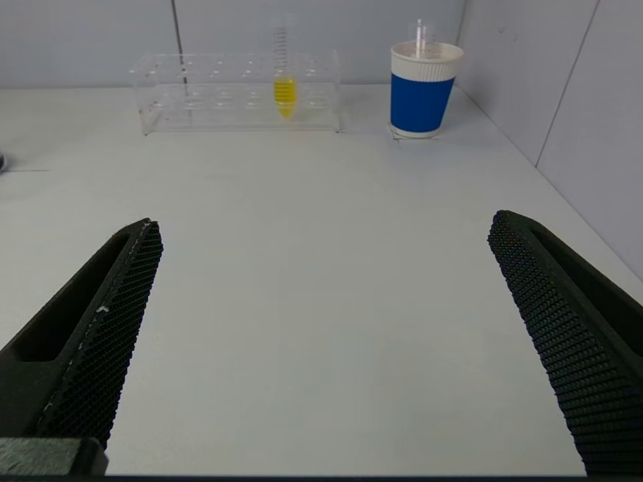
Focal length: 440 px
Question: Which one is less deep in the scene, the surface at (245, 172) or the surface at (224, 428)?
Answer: surface at (224, 428)

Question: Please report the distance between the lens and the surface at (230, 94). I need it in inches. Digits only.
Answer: 22.1

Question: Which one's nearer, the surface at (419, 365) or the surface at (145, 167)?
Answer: surface at (419, 365)

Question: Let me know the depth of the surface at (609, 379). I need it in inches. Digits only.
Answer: 3.1

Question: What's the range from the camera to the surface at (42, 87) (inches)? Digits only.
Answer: 25.2

